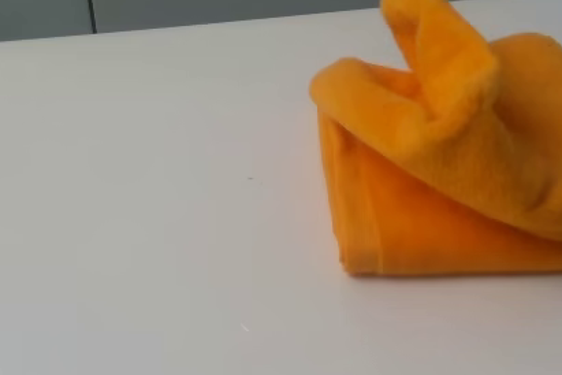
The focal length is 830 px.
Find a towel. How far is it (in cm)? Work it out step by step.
Location: (462, 159)
Opposite edges: (456, 11), (456, 273)
Size in the image = 273 - 11 = 262 px
Physical size ~ 15.0 cm
Depth = focal length * physical size / size in the image = 830 * 15.0 / 262 = 47.5 cm
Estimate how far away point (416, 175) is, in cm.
45.9
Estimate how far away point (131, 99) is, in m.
0.614
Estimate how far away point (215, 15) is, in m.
0.753
